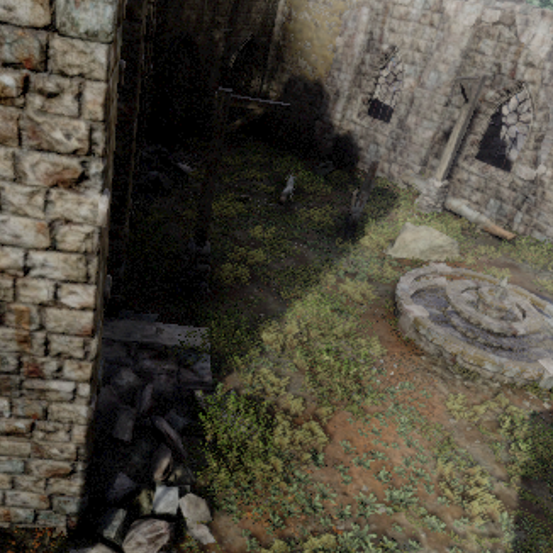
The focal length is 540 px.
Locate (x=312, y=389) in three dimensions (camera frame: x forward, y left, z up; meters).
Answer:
(10.57, -0.61, -2.14)

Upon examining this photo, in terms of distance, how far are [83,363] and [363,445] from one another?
5.66 m

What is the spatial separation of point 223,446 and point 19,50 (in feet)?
21.7

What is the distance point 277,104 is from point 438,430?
6.93 meters

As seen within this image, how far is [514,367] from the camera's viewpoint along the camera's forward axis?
11892 mm

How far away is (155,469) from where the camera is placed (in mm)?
7955

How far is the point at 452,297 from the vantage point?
13373 mm

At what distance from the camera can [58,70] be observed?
13.8 feet

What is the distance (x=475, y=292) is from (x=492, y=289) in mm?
599

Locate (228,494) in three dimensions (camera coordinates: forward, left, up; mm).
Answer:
(8246, 780, -3311)

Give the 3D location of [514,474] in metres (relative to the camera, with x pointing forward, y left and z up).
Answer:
(10.00, -3.88, -3.32)

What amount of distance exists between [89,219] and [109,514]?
14.8ft

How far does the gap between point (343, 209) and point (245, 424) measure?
40.4 ft

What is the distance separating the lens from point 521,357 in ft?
41.3

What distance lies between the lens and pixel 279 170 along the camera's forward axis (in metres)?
22.8

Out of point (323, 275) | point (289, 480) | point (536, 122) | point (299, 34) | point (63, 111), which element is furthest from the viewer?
point (299, 34)

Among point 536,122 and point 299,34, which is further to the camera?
point 299,34

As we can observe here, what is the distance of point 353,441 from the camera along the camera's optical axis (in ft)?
32.1

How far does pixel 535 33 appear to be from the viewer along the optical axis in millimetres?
32408

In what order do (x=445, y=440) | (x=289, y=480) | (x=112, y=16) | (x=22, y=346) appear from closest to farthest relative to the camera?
(x=112, y=16)
(x=22, y=346)
(x=289, y=480)
(x=445, y=440)

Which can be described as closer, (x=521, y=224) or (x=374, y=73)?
(x=521, y=224)

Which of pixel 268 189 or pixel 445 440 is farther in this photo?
pixel 268 189

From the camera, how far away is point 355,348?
12.2 m
